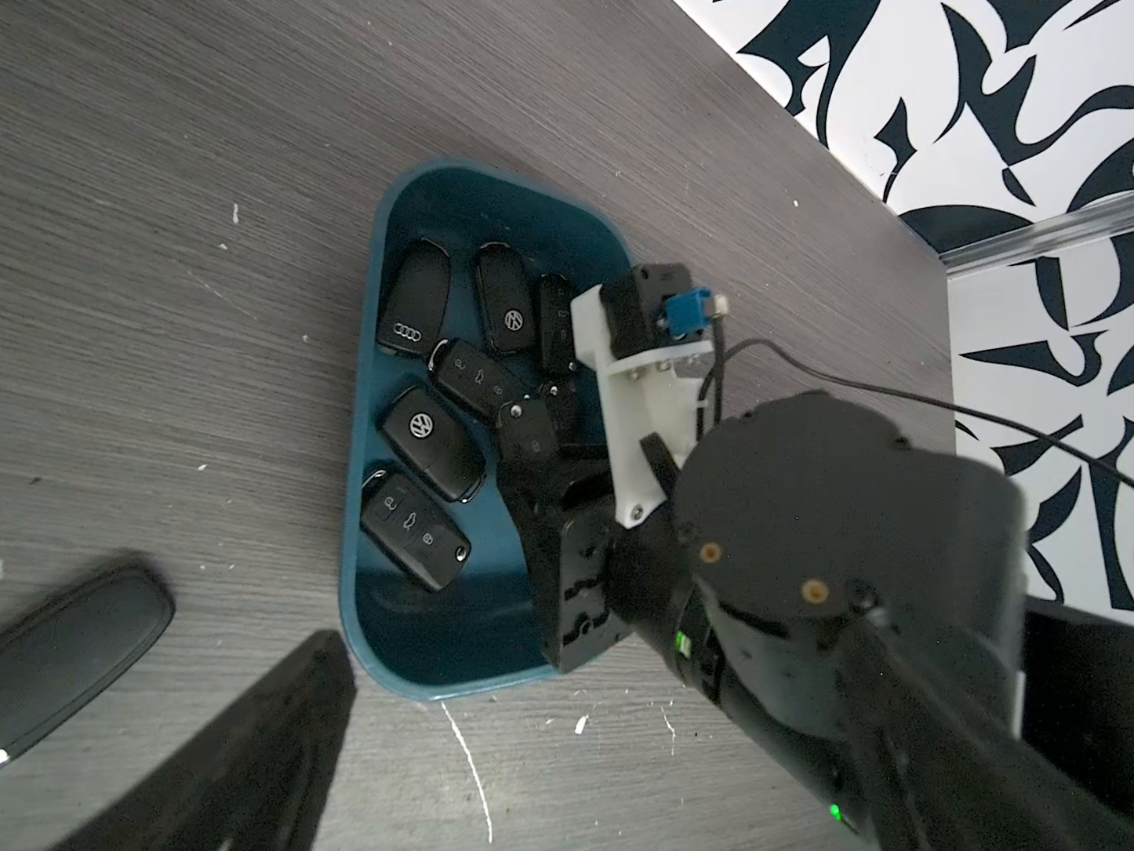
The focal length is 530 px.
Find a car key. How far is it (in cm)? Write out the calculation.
Pixel: (422, 427)
Edge pixels: (393, 403), (479, 486)
Size in the image = √((479 − 393)² + (486 − 403)²) = 120 px
Real size ≈ 6.6 cm
Depth = focal length × real size / size in the image = 530 × 6.6 / 120 = 29.1 cm
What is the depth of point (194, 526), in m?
0.24
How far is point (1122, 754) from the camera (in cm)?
11.4
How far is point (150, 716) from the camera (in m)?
0.22
